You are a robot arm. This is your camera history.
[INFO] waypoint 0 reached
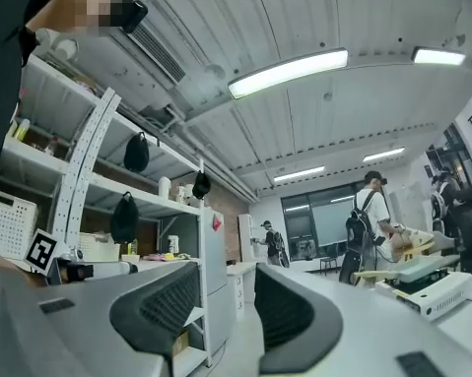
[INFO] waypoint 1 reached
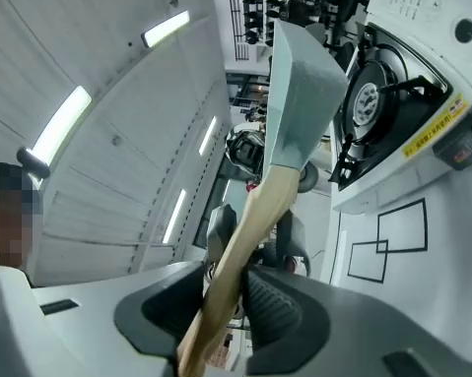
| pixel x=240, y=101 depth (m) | 4.8 |
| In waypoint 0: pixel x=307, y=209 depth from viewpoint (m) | 4.7 |
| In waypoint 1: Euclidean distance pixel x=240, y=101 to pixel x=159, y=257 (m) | 5.5 |
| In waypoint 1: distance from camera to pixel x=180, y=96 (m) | 2.8 |
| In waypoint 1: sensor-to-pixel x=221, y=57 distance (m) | 3.8 |
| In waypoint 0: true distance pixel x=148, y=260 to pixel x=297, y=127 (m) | 2.9 |
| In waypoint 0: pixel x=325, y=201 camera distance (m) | 4.5 |
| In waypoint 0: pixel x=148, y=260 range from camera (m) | 0.9 |
